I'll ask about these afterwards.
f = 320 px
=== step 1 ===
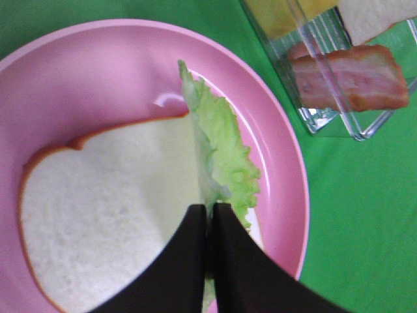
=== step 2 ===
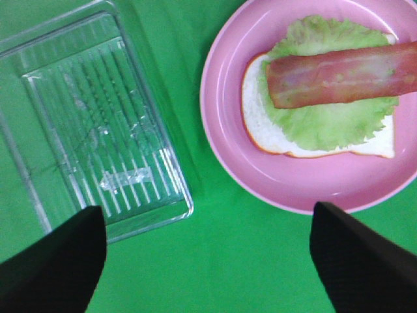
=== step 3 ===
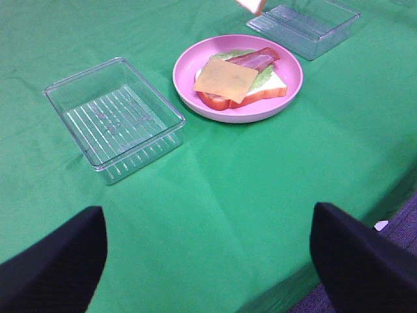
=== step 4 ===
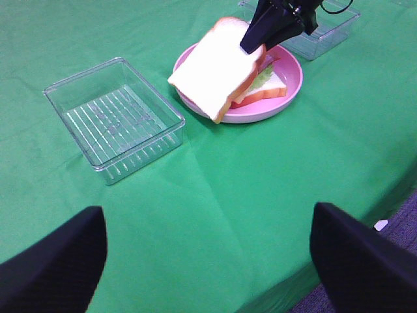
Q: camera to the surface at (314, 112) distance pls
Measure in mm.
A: Looks like 504 mm.
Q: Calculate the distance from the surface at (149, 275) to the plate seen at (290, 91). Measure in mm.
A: roughly 338 mm
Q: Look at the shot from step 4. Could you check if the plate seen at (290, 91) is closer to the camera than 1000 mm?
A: yep
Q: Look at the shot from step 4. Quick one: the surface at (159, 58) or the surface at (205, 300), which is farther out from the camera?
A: The surface at (159, 58), it's more distant.
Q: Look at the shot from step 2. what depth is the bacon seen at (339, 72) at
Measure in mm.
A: I'd estimate 275 mm.
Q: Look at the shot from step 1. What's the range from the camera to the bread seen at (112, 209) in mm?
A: That's 166 mm.
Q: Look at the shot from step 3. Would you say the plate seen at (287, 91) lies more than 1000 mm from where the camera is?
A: nope
